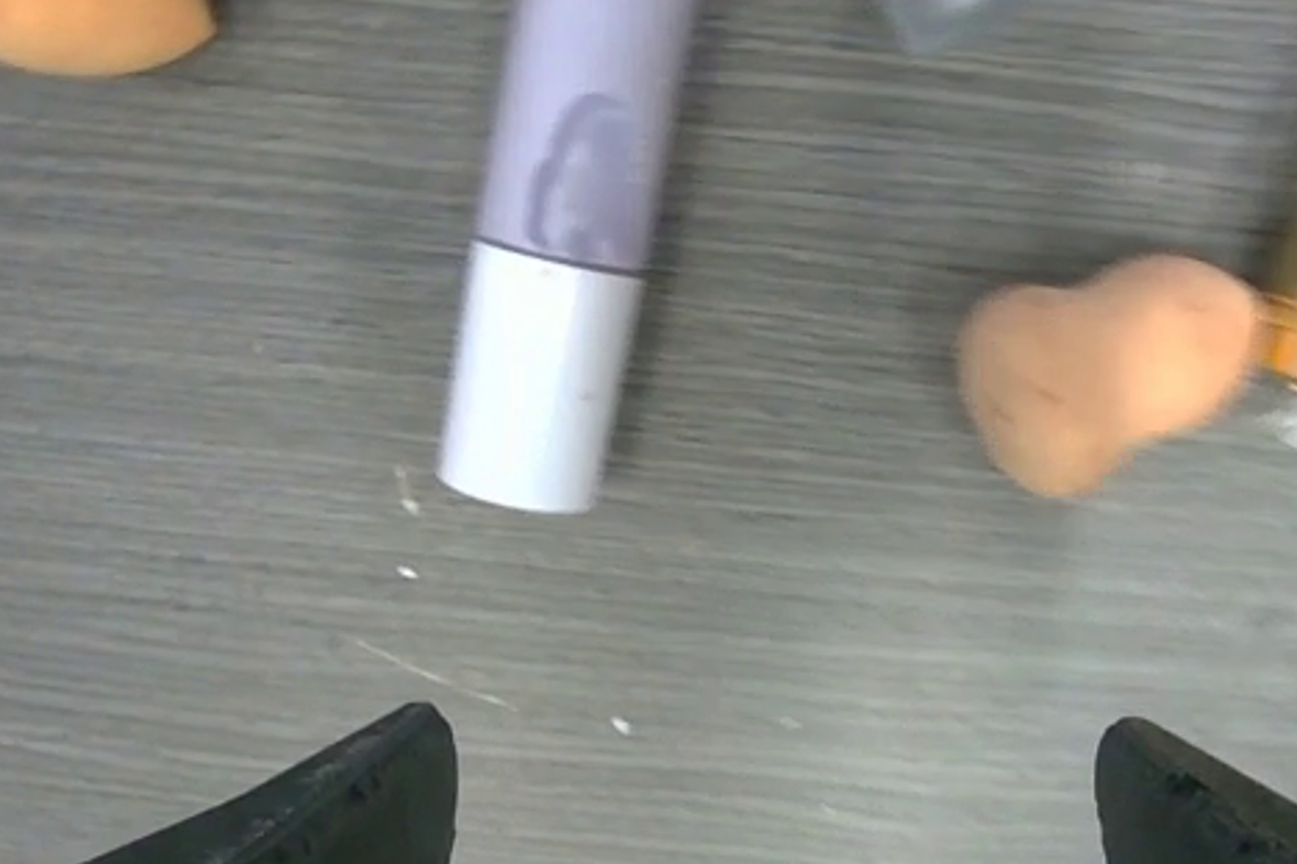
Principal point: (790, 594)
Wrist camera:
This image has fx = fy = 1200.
1. Could you estimate the x, y, z coordinates of the small brown knob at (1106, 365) relative to the camera? I'd like them in cm, and the axes are x forward, y left, z up.
20.6, -5.4, 3.9
